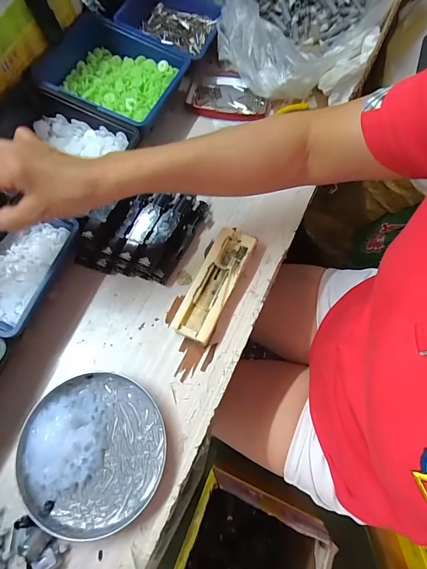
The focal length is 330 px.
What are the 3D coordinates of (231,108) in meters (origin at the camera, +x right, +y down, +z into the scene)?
(0.028, -0.265, 0.492)

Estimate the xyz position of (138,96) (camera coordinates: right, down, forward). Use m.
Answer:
(-0.105, -0.263, 0.458)

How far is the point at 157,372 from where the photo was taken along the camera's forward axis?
0.363 metres

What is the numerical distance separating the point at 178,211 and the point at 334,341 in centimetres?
24.8

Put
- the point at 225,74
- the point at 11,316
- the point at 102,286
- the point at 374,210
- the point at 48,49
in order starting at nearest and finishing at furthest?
the point at 11,316, the point at 102,286, the point at 48,49, the point at 225,74, the point at 374,210

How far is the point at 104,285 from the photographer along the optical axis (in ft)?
1.317

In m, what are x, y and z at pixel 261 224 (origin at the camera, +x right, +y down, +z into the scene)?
(0.063, -0.079, 0.431)

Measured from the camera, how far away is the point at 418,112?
0.228 meters

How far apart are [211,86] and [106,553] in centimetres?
60.5

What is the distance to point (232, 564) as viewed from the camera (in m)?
0.791

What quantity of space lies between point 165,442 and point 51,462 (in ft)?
0.360

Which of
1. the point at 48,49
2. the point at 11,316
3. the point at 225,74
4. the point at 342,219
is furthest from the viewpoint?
the point at 342,219

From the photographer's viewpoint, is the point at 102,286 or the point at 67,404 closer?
the point at 67,404

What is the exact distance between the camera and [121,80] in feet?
1.550

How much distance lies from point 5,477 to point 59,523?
0.075m

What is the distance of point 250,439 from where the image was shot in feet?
1.553

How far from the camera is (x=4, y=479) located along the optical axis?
1.090ft

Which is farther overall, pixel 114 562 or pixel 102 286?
pixel 102 286

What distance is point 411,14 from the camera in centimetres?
52.0

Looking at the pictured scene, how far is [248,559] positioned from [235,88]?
102.2cm

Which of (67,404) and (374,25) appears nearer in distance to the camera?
(67,404)

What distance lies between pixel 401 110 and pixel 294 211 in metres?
0.195

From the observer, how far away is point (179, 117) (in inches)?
19.42
